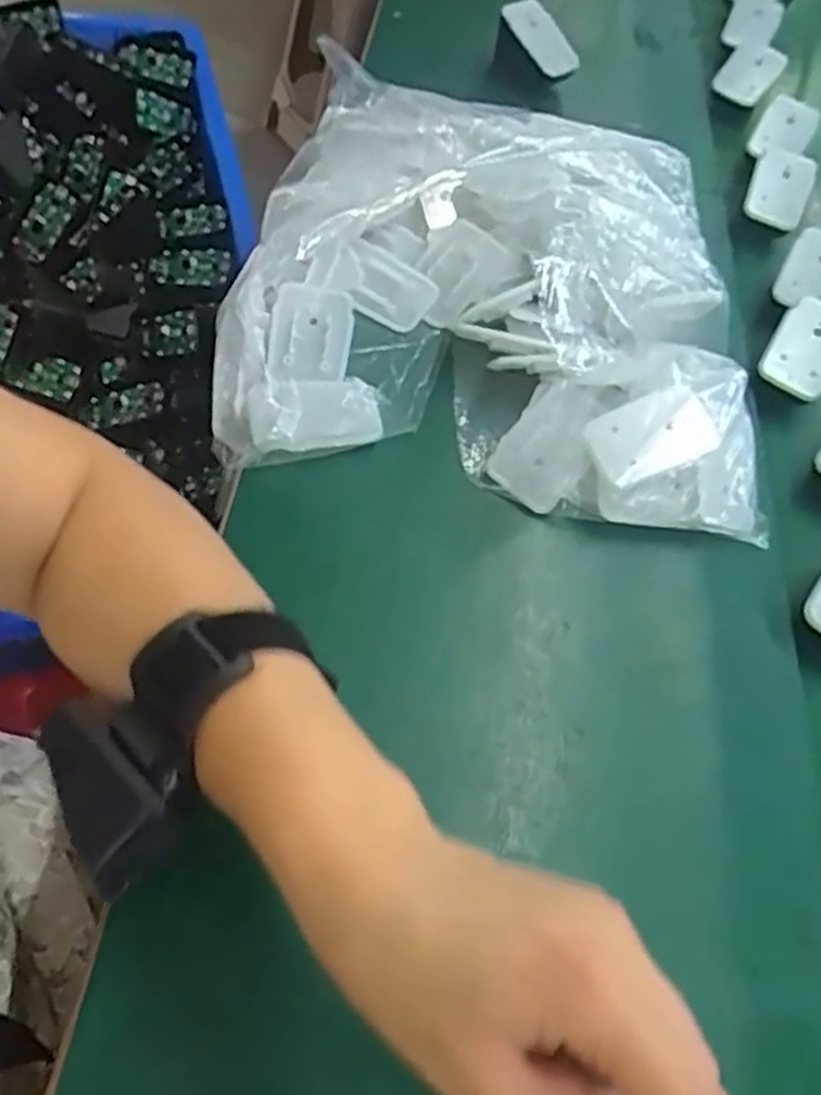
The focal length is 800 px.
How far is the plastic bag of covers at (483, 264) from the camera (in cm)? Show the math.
Edges: (218, 308), (747, 391)
True size ≈ 32.0 cm
Size in the image = √((747 - 218)² + (391 - 308)²) = 535 px
Distance from the camera = focal length × true size / size in the image = 800 × 32.0 / 535 = 47.9 cm
